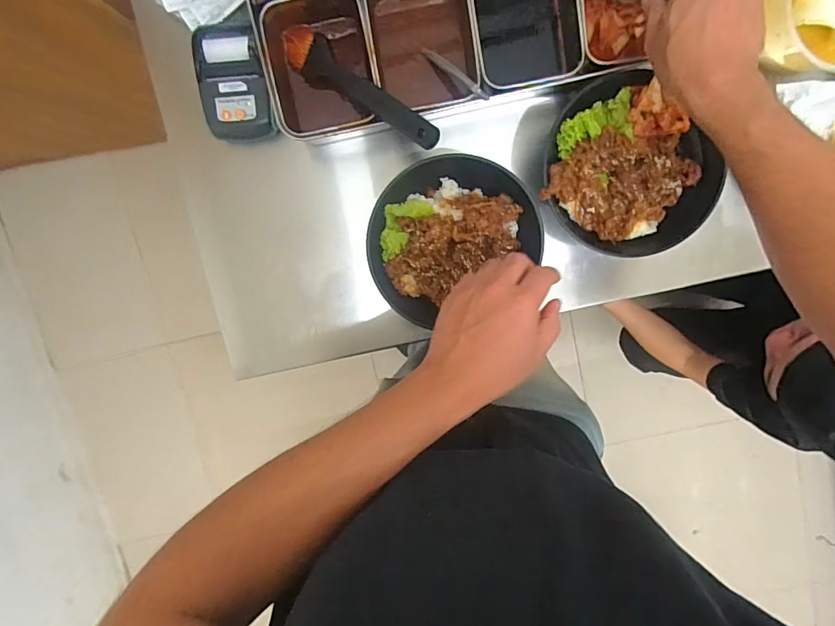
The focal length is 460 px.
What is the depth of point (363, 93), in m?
0.464
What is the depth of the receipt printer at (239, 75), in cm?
49.5
